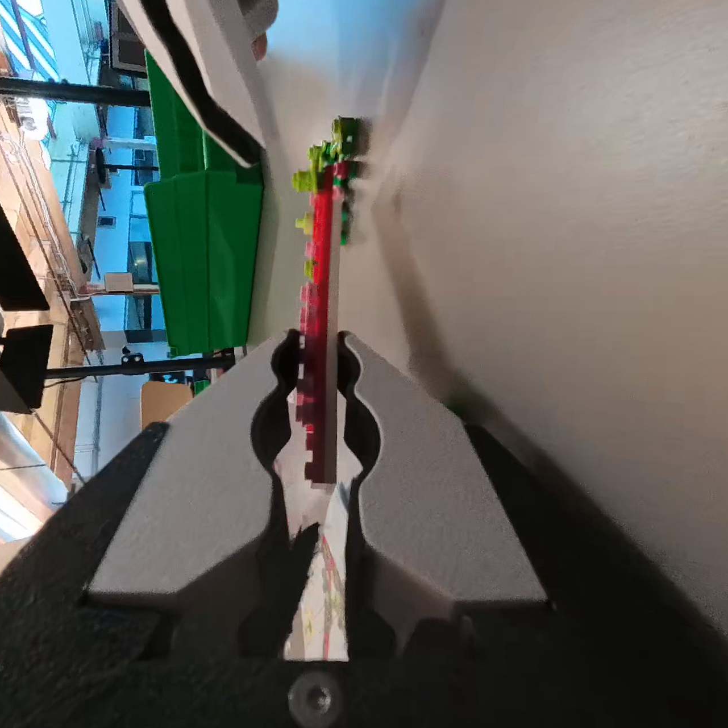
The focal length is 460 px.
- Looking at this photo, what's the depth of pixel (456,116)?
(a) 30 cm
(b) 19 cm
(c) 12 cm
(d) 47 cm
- (c) 12 cm
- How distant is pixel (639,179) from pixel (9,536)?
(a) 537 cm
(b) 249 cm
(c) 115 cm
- (a) 537 cm
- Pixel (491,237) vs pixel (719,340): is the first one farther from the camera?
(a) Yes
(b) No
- (a) Yes
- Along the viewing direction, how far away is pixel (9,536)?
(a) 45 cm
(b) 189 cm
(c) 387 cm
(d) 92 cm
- (c) 387 cm
